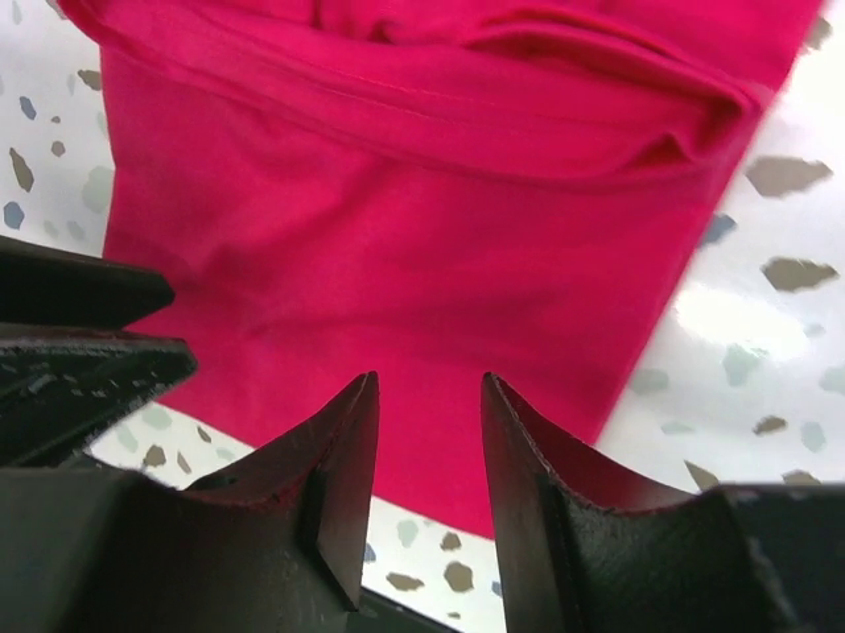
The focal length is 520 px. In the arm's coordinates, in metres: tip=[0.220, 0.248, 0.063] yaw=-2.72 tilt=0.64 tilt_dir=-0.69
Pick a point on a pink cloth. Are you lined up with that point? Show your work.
Pink cloth: at (432, 194)
Going straight down, the gripper lands at: (466, 339)
Error right in the picture: about -0.010 m
Error up in the picture: about 0.052 m
Picture right, in the arm's axes = (cos(yaw), sin(yaw)) = (cos(-2.72), sin(-2.72)) = (-0.912, -0.409)
Picture up, in the arm's axes = (-sin(yaw), cos(yaw)) = (0.409, -0.912)
Move = error right * picture right + error up * picture up = -0.010 * (-0.912, -0.409) + 0.052 * (0.409, -0.912) = (0.030, -0.043) m
Target = tip + move = (0.220, 0.248) + (0.030, -0.043) = (0.250, 0.205) m
Length of the move = sqrt(0.030^2 + (-0.043)^2) = 0.052 m
Lined up (within 0.02 m)? 0.052 >= 0.02, so no
